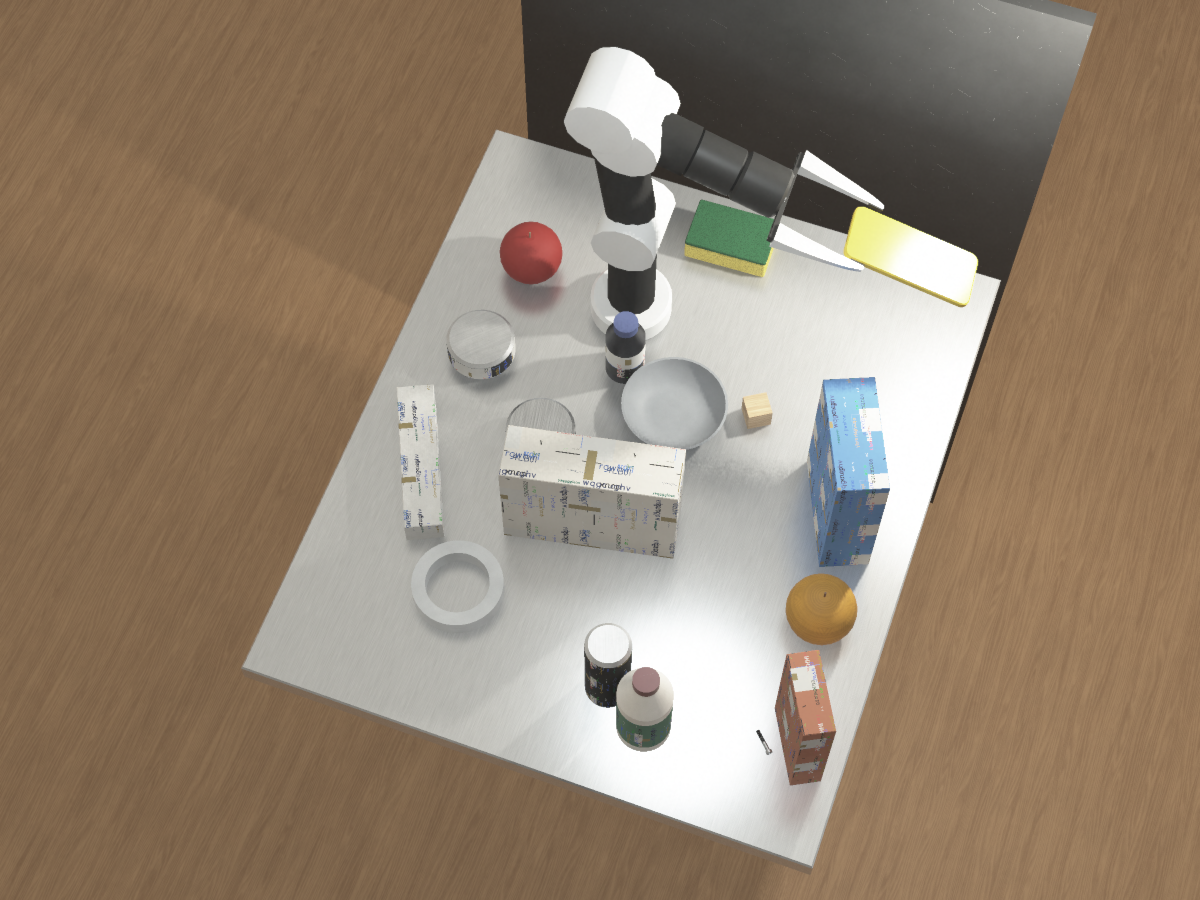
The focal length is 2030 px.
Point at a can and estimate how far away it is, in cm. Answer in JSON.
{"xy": [606, 662], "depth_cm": 221.8}
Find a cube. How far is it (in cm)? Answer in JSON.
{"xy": [757, 410], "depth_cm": 248.0}
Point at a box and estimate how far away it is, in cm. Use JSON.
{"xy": [420, 462], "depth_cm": 244.0}
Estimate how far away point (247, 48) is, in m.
3.906
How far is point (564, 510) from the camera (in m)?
2.349
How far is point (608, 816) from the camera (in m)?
3.209
